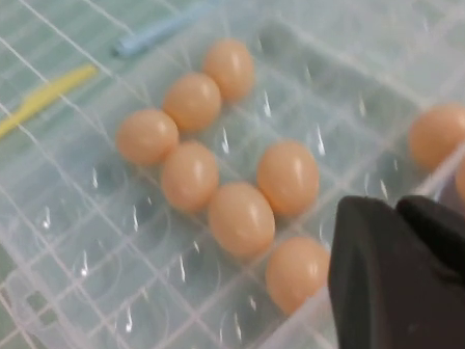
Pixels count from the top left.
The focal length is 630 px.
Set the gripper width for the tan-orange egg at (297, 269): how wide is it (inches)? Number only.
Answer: 1.7
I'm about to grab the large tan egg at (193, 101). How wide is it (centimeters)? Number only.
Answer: 4.4
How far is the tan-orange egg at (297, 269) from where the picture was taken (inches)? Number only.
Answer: 15.0
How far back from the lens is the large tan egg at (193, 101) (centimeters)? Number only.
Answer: 50.8
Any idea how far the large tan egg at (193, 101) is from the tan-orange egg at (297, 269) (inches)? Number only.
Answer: 6.8
